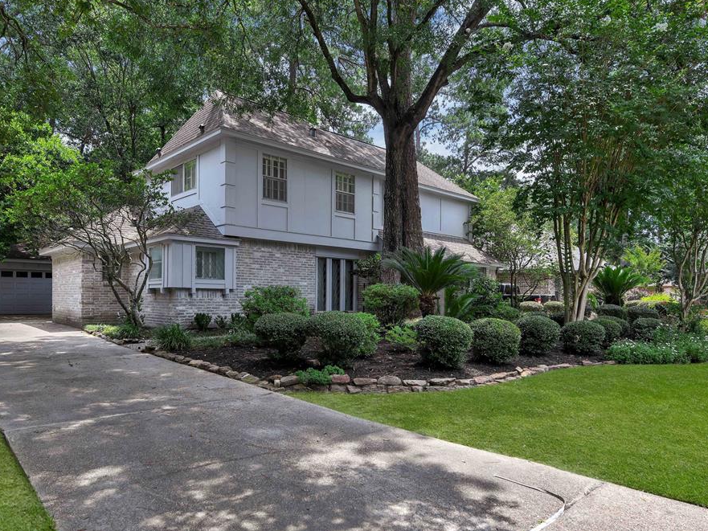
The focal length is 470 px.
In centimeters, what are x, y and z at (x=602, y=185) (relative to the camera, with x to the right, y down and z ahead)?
(518, -168, 993)

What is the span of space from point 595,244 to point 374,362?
5933 millimetres

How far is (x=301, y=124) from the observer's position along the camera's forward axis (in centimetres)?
1682

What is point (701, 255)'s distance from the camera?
1140cm

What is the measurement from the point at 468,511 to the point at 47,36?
13907 millimetres

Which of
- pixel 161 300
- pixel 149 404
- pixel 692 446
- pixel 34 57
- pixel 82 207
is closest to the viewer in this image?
pixel 692 446

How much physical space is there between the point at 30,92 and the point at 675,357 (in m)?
12.5

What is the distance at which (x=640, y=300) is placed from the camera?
19.2m

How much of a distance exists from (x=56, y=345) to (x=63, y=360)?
2.29 m

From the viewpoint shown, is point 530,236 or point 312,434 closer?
point 312,434

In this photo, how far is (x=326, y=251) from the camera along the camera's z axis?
629 inches

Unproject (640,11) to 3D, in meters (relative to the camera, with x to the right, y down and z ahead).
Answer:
(5.42, -4.80, 8.98)

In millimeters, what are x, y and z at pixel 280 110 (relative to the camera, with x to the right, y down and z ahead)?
(-2080, -4400, 13278)

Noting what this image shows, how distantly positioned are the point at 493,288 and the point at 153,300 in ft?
33.4

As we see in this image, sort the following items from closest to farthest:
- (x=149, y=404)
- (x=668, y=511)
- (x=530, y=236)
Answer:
(x=668, y=511), (x=149, y=404), (x=530, y=236)

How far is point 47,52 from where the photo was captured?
45.3ft

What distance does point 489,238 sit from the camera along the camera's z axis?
21.5 m

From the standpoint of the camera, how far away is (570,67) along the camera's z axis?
9.43 metres

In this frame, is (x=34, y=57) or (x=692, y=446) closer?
(x=692, y=446)

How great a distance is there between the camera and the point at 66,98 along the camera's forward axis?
1948cm

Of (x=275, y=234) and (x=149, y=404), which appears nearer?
(x=149, y=404)

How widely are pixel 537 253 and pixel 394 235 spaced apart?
10.2 metres

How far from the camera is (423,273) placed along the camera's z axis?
429 inches
